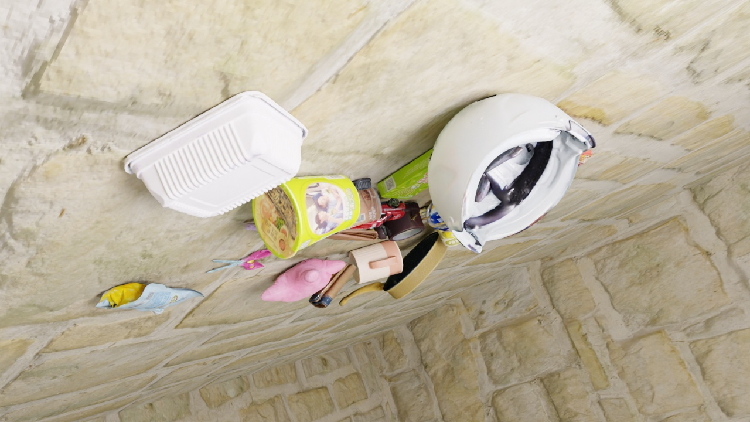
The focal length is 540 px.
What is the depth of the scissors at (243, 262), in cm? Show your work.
Edge pixels: (207, 272), (271, 254)
Real size parallel to the image plane ≈ 12.5 cm
Apparent size = √((271 - 207)² + (272 - 254)²) = 66 px
Depth = focal length · real size / apparent size = 540 · 12.5 / 66 = 102.3 cm
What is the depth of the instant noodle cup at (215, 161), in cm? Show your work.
Edge pixels: (153, 197), (296, 118)
Real size parallel to the image plane ≈ 17.9 cm
Apparent size = √((296 - 153)² + (197 - 118)²) = 163 px
Depth = focal length · real size / apparent size = 540 · 17.9 / 163 = 59.3 cm
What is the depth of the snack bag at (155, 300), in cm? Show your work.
Edge pixels: (96, 306), (202, 295)
Real size parallel to the image plane ≈ 19.4 cm
Apparent size = √((202 - 96)² + (306 - 295)²) = 107 px
Depth = focal length · real size / apparent size = 540 · 19.4 / 107 = 97.9 cm
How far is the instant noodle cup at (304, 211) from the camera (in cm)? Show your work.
Edge pixels: (259, 234), (354, 186)
Real size parallel to the image plane ≈ 15.0 cm
Apparent size = √((354 - 259)² + (234 - 186)²) = 106 px
Depth = focal length · real size / apparent size = 540 · 15.0 / 106 = 76.4 cm
